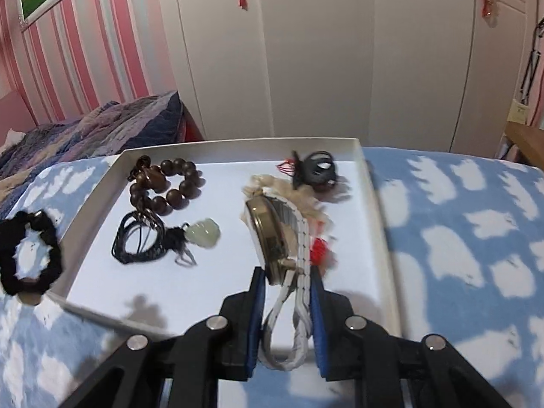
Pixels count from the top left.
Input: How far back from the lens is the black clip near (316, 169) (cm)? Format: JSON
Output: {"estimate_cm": 26.6}
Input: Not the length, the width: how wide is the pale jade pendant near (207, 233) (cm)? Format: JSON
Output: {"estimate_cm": 3.6}
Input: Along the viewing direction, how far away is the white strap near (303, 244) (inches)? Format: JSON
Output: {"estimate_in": 4.4}
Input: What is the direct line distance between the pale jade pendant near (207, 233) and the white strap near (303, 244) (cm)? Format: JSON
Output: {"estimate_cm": 15.9}
